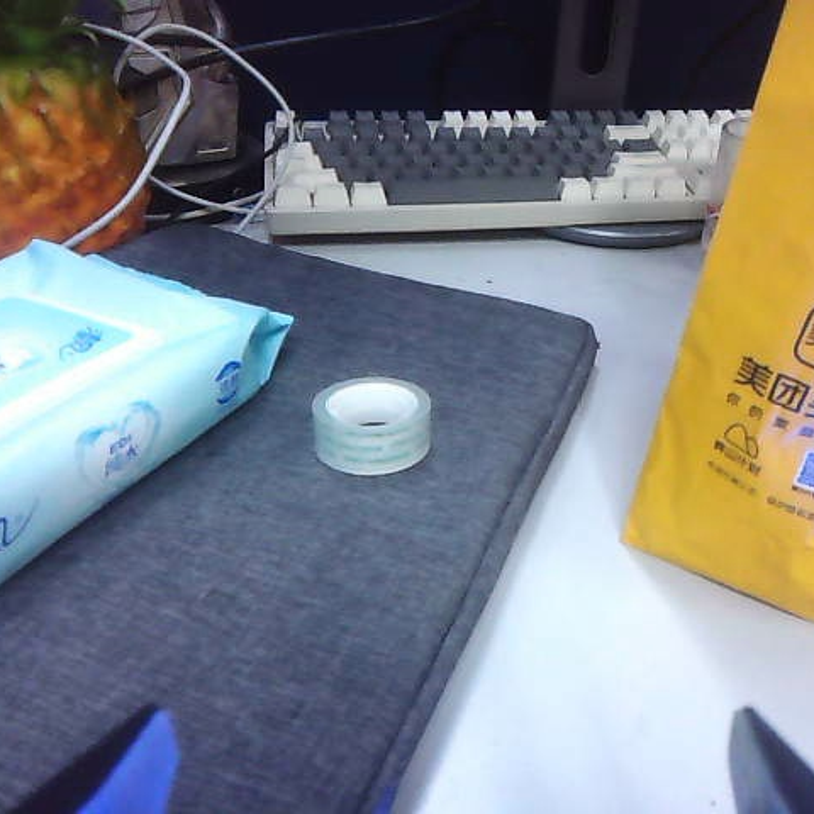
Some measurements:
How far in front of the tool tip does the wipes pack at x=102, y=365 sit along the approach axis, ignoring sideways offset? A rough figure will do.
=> 182 millimetres
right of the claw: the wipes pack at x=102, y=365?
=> no
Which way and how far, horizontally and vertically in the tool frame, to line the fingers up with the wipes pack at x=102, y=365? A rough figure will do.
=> 141 millimetres to the left; 40 millimetres down
